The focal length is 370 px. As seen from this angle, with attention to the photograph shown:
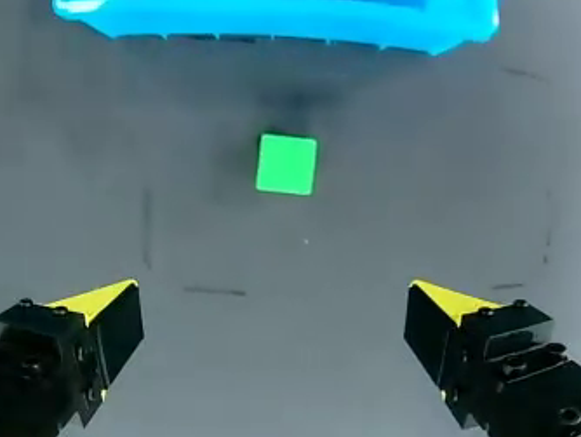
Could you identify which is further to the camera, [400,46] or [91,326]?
[400,46]

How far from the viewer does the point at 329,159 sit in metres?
0.223

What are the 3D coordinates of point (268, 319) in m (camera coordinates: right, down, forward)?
(-0.014, 0.069, 0.243)

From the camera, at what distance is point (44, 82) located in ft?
0.669

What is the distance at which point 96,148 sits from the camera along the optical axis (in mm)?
216

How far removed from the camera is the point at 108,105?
210mm

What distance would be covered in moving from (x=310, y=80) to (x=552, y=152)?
19.5cm

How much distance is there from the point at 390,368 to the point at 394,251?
94 mm

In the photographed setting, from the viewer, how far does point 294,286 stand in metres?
0.238

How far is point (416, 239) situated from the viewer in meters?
0.236

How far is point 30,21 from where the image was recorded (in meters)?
0.194

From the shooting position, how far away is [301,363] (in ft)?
0.822

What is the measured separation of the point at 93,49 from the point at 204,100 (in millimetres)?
89

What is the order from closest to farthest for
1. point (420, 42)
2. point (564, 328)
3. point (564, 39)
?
point (420, 42)
point (564, 39)
point (564, 328)

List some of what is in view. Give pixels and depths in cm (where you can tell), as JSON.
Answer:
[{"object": "box", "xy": [273, 20]}, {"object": "green cube", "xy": [286, 164], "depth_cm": 19.4}]

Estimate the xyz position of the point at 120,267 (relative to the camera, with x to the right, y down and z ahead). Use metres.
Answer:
(-0.114, 0.036, 0.232)

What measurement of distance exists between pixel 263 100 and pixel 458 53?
13.6 centimetres

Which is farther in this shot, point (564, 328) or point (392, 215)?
point (564, 328)
